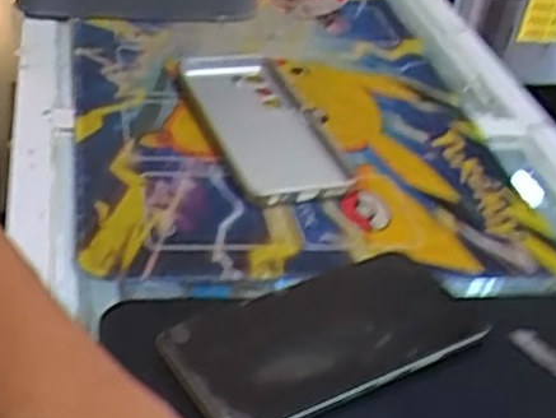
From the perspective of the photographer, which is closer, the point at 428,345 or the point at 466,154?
the point at 428,345

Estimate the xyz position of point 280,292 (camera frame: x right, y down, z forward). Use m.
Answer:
(0.001, 0.045, 0.450)

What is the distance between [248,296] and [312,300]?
0.035 m

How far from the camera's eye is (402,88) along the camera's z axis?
67.5 cm

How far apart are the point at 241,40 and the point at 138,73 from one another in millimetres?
133

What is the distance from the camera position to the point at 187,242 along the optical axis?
18.73 inches

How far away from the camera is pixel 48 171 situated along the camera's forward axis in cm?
52.1

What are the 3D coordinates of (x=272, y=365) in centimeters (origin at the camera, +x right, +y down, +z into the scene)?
(-0.2, 7.5, 39.8)

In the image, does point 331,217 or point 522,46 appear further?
point 522,46

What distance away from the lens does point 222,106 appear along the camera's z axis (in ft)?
2.003

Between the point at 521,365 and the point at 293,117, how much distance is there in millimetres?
246

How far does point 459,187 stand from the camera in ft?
1.851

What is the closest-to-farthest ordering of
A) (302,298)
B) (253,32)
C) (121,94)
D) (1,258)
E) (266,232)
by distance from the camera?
(1,258) < (302,298) < (266,232) < (121,94) < (253,32)

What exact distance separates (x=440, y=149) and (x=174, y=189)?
0.670 ft

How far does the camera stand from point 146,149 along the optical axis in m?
0.547

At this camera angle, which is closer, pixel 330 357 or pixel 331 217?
pixel 330 357

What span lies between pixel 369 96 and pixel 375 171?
116mm

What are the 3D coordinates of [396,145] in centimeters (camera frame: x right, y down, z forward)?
(8.4, -4.5, 59.8)

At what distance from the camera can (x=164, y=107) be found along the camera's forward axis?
1.987 feet

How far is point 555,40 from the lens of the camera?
50.11 inches

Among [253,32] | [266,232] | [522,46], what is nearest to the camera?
[266,232]

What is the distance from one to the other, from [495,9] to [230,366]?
97.3 centimetres

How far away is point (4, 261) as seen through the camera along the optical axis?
0.959 ft
